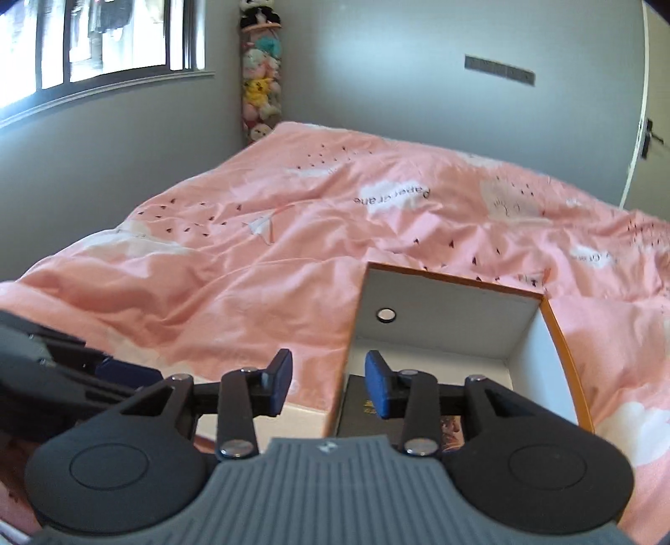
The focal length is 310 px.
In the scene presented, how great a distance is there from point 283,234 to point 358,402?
1.142ft

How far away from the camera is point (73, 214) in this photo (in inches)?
41.29

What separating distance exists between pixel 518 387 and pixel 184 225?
2.013 ft

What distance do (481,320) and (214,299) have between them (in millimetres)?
332

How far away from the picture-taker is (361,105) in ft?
5.742

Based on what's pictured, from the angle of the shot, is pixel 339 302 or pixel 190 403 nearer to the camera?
pixel 190 403

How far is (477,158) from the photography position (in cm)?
95.5

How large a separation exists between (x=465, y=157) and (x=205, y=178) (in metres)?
0.827

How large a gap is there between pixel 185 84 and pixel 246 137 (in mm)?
638

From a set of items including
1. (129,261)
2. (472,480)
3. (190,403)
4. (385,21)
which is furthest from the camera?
(385,21)

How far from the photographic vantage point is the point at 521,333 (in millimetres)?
333

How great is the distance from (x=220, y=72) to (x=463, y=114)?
1.519 m

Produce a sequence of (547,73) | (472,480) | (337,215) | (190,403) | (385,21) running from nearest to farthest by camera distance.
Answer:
(472,480)
(190,403)
(337,215)
(547,73)
(385,21)

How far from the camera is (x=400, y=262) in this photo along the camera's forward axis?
1.548 feet

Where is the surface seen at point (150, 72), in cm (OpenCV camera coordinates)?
(-97.3, -114.1, 121.6)

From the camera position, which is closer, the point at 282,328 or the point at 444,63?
the point at 282,328

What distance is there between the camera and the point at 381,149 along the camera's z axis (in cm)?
100.3

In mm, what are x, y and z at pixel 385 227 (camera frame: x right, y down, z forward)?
(109, -105, 600)

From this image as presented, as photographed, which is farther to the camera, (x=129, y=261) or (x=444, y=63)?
(x=444, y=63)

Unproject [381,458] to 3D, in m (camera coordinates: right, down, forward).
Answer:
(0.010, 0.033, 0.052)

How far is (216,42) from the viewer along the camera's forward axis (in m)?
1.435

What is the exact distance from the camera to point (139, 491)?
38 mm

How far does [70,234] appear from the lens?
1.059m
